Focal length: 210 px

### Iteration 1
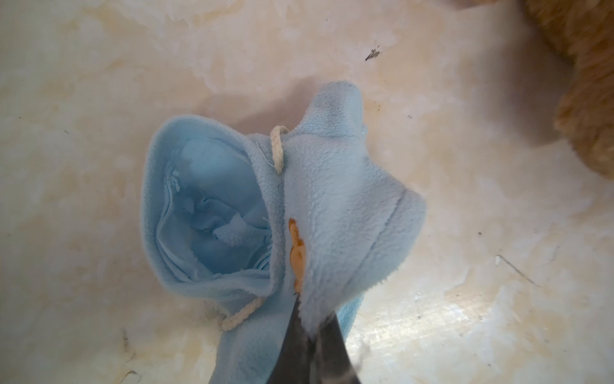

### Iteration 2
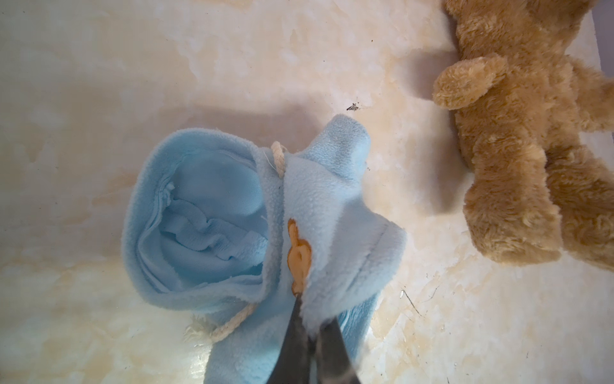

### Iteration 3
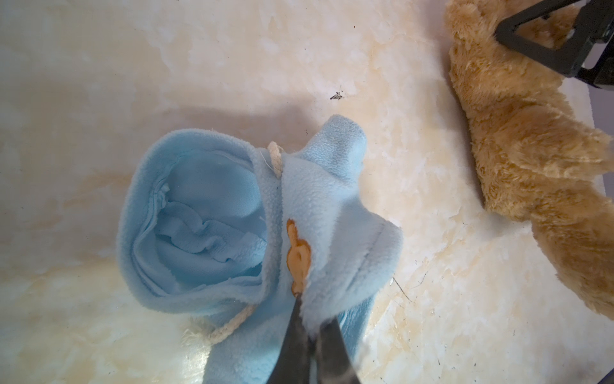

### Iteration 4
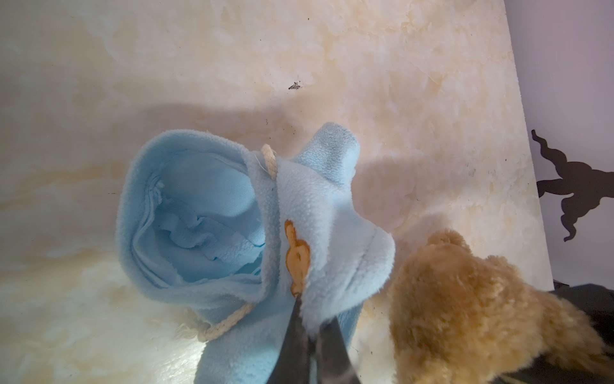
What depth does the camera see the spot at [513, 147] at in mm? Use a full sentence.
The spot at [513, 147] sits 444 mm from the camera.

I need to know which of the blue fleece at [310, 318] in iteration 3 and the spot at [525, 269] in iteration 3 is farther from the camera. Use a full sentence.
Of the two, the blue fleece at [310, 318] in iteration 3 and the spot at [525, 269] in iteration 3, the farther is the spot at [525, 269] in iteration 3.

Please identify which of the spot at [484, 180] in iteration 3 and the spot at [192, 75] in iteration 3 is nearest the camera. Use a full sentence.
Looking at the spot at [484, 180] in iteration 3 and the spot at [192, 75] in iteration 3, what sits nearer the lens is the spot at [192, 75] in iteration 3.

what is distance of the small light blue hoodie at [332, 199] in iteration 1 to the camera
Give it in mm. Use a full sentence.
Measured from the camera, the small light blue hoodie at [332, 199] in iteration 1 is 90 mm away.

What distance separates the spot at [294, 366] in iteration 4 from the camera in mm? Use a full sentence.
Measured from the camera, the spot at [294, 366] in iteration 4 is 61 mm away.

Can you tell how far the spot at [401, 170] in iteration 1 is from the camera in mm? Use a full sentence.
The distance between the lens and the spot at [401, 170] in iteration 1 is 170 mm.

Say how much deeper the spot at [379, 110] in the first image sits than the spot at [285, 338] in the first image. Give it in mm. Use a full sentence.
Along the optical axis, the spot at [379, 110] in the first image lies beyond the spot at [285, 338] in the first image by 106 mm.

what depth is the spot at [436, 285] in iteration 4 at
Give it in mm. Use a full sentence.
The camera sees the spot at [436, 285] in iteration 4 at a depth of 134 mm.

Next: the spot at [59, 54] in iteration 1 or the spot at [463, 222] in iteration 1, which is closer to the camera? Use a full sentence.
Of the spot at [59, 54] in iteration 1 and the spot at [463, 222] in iteration 1, the camera is closer to the spot at [463, 222] in iteration 1.

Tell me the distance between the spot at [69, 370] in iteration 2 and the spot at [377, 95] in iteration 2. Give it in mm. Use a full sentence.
The Euclidean distance from the spot at [69, 370] in iteration 2 to the spot at [377, 95] in iteration 2 measures 304 mm.

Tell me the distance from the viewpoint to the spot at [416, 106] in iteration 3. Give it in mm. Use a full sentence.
The spot at [416, 106] in iteration 3 sits 247 mm from the camera.

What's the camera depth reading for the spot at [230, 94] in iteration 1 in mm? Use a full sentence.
The distance between the lens and the spot at [230, 94] in iteration 1 is 183 mm.

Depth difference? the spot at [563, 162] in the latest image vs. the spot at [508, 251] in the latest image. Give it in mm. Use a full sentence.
The spot at [563, 162] in the latest image sits deeper in the scene than the spot at [508, 251] in the latest image, by 98 mm.

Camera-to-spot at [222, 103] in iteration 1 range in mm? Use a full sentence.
The distance between the lens and the spot at [222, 103] in iteration 1 is 182 mm.

